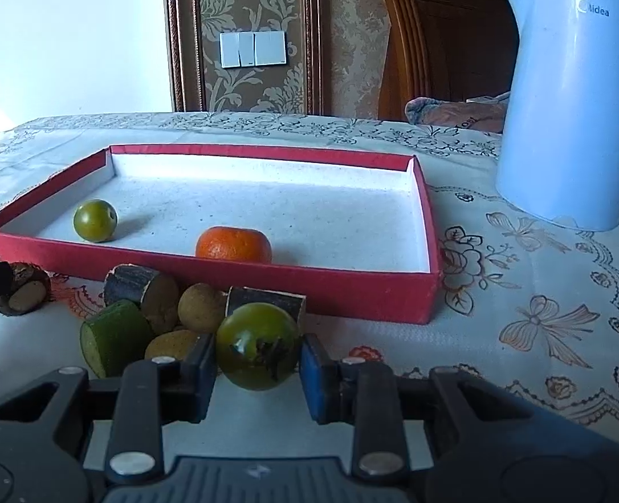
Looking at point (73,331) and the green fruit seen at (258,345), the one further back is point (73,331).
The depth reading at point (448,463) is 5.7 cm.
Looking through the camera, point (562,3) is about 27.8 cm away.
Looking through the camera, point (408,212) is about 34.7 cm away.
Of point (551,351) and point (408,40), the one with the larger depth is point (408,40).
